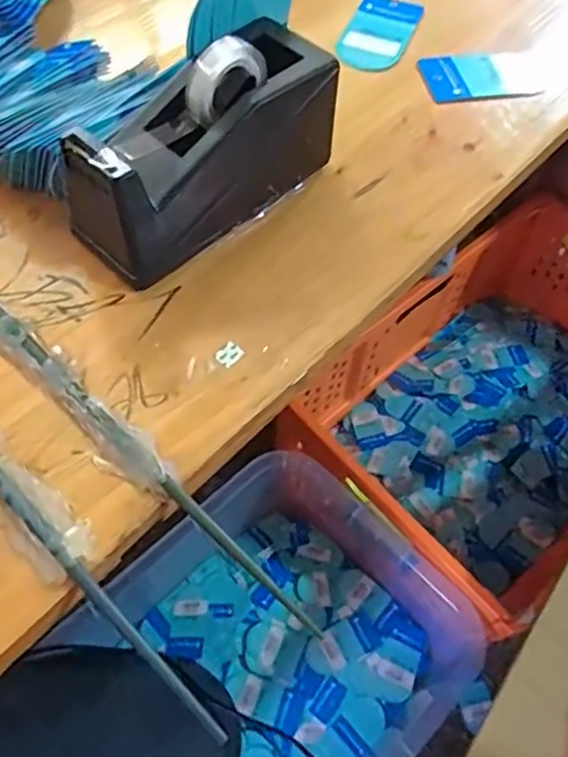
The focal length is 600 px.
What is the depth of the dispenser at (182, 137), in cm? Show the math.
Opposite edges: (72, 233), (335, 57)
True size ≈ 16.8 cm
Size in the image = sqrt((335 - 72)^2 + (233 - 57)^2) = 316 px
Distance from the camera = focal length * true size / size in the image = 600 * 16.8 / 316 = 31.9 cm
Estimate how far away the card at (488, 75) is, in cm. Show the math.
Opposite edges: (422, 80), (543, 69)
True size ≈ 8.6 cm
Size in the image = sqrt((543 - 422)^2 + (80 - 69)^2) = 121 px
Distance from the camera = focal length * true size / size in the image = 600 * 8.6 / 121 = 42.6 cm
